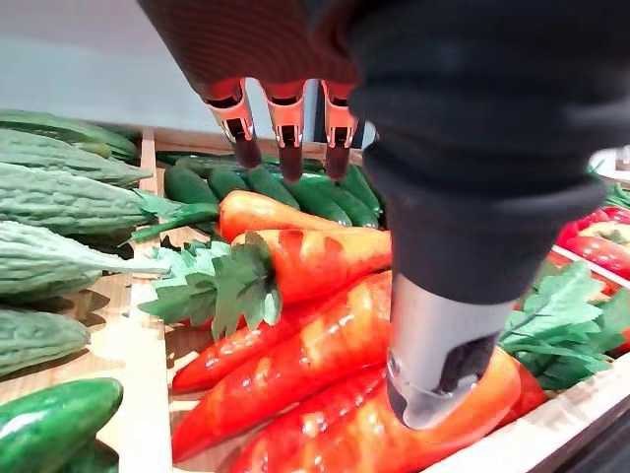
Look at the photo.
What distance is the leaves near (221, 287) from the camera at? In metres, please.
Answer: Approximately 0.149 meters.
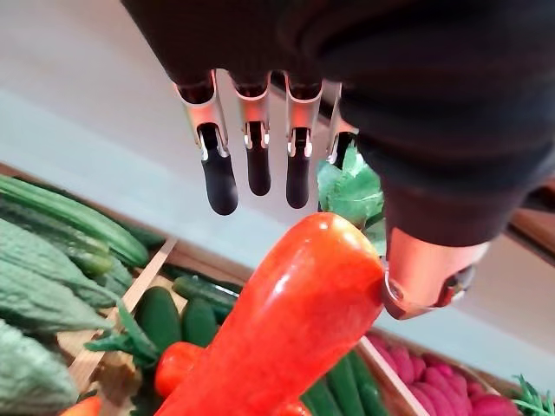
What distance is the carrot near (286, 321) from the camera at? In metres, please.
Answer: Approximately 0.120 meters.
